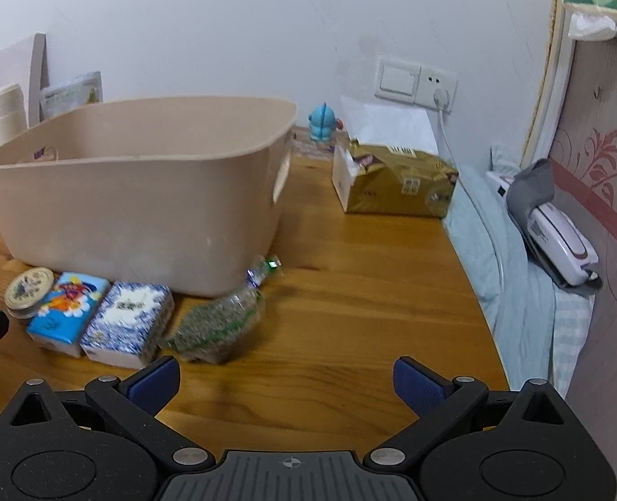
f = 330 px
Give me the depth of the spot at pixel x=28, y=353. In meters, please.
0.177 m
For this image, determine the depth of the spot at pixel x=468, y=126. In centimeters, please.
65.8 cm
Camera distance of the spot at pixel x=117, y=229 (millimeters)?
196 mm
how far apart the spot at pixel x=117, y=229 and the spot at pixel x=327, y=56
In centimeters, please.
57.2 cm
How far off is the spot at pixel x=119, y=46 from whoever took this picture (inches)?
21.8 in
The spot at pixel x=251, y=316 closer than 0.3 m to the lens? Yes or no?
yes
